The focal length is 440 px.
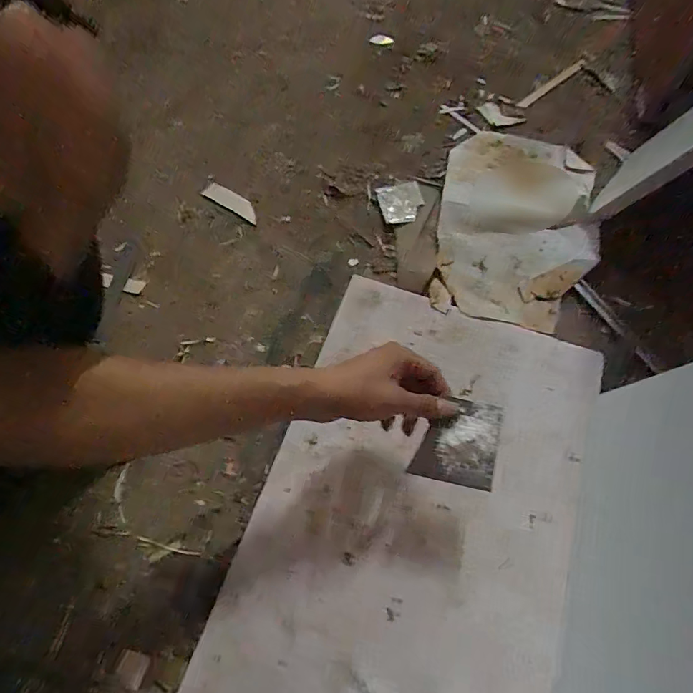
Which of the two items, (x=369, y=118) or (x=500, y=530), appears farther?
(x=369, y=118)

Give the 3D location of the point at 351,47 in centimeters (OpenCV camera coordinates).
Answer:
(1.0, -57.5, 85.4)

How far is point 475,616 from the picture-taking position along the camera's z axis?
1.396ft

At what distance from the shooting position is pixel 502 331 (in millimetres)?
541

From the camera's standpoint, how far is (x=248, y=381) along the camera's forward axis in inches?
13.59

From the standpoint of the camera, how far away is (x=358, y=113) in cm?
75.0

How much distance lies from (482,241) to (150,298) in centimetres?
44.1

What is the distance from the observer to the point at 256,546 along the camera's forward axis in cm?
45.0

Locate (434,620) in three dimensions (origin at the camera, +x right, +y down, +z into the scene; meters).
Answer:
(0.082, 0.257, 0.416)

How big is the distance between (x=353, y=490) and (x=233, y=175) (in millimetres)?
474

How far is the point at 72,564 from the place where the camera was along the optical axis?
1.441 feet

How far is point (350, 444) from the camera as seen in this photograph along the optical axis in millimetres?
479

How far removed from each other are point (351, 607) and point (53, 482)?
32.6 centimetres

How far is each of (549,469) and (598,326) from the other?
20.2 cm

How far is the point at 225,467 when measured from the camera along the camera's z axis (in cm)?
48.2

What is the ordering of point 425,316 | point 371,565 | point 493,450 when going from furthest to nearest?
point 425,316
point 371,565
point 493,450

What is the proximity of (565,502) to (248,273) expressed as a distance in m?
0.47

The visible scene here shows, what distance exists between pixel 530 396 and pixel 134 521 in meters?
0.45

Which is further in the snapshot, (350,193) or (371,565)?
(350,193)

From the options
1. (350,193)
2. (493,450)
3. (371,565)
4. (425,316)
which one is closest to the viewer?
(493,450)

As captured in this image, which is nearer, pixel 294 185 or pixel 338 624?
pixel 338 624

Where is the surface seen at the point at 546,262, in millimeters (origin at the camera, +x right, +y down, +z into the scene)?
(261, -110, 579)

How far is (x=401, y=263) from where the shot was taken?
582mm
